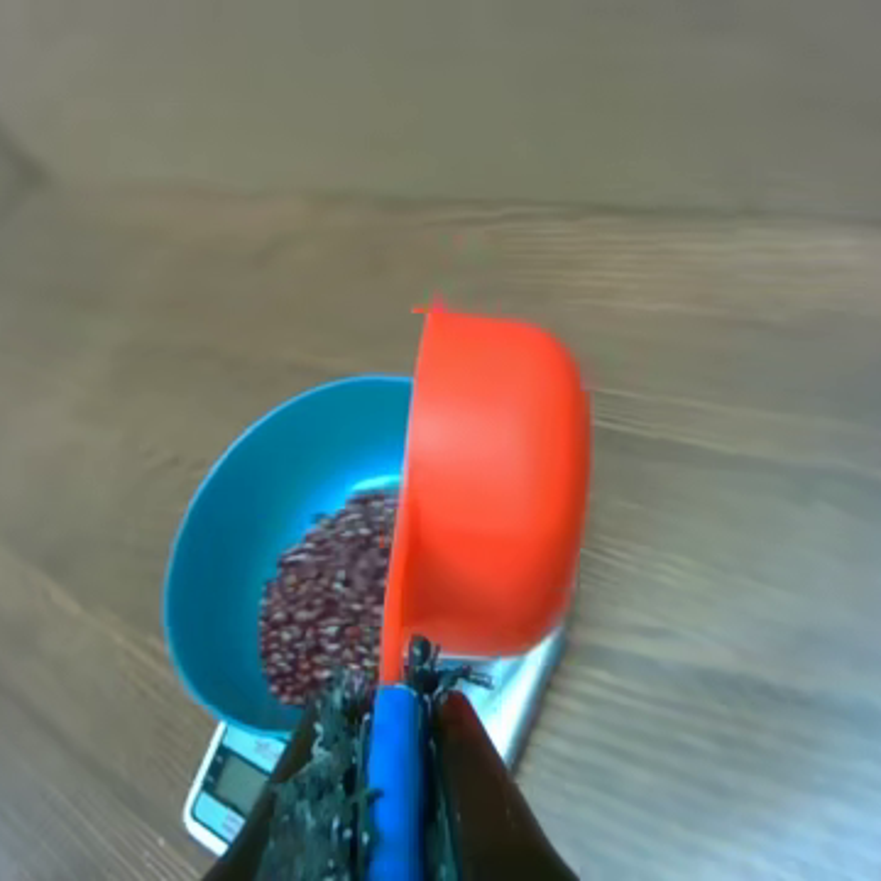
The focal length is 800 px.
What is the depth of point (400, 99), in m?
0.53
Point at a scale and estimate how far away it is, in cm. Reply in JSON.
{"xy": [241, 754], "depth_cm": 40.3}
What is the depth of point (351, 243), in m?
0.62
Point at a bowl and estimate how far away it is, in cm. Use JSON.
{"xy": [316, 453], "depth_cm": 41.2}
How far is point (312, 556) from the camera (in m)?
0.41
